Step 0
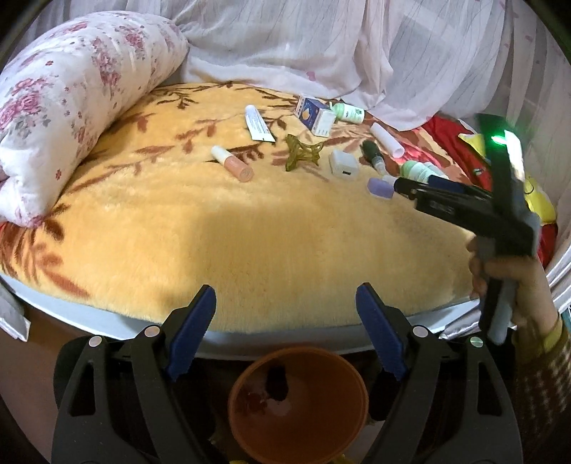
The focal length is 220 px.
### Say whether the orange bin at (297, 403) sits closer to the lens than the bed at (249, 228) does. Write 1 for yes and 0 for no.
0

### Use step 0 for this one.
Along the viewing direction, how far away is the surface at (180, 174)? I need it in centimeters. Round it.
21 cm

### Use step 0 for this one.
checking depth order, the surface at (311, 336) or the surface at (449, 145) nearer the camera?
The surface at (311, 336)

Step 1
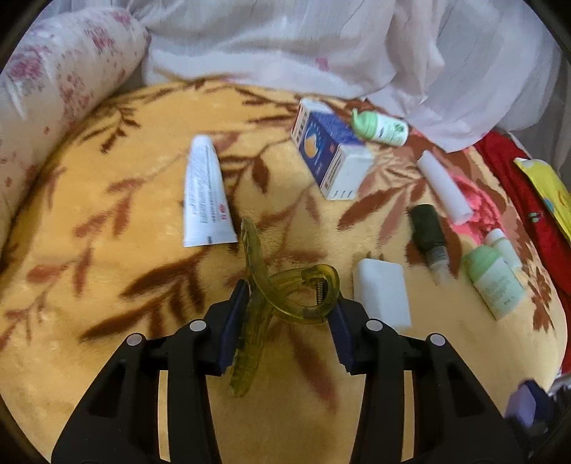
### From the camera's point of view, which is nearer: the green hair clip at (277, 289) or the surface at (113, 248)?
The green hair clip at (277, 289)

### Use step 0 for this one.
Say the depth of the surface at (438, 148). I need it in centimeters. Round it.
56 cm

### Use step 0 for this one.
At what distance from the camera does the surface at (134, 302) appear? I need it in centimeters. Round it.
14 cm

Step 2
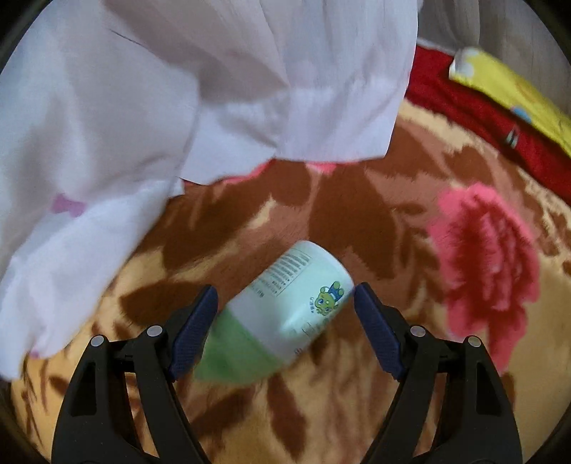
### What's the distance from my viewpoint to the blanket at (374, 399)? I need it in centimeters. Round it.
9 cm

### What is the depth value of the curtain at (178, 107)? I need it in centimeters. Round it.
15 cm

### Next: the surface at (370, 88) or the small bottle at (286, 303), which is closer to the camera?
The small bottle at (286, 303)

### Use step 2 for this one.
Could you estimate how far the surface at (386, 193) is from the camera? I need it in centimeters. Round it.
18 cm

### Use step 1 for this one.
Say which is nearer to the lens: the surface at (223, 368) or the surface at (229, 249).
The surface at (223, 368)

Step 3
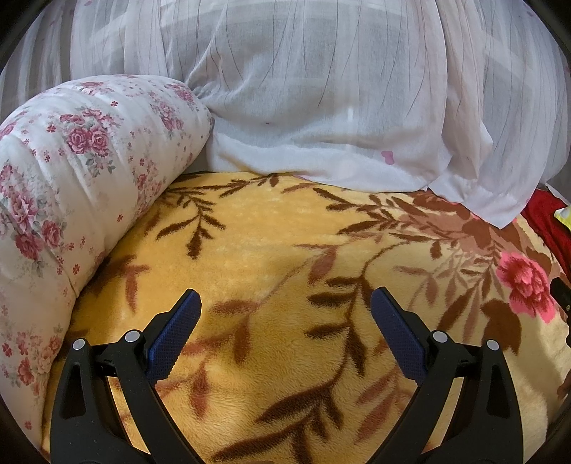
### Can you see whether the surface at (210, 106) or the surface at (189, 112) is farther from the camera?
The surface at (210, 106)

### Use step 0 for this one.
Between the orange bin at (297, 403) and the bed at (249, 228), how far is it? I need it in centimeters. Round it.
52 cm

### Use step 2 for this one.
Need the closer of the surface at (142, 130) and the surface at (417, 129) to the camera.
The surface at (142, 130)

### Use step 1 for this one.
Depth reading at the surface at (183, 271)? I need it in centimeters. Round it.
14 cm

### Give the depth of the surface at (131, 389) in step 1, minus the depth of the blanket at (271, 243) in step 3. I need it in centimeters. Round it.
-24 cm

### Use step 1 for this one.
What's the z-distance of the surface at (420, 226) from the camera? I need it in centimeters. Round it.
19 cm

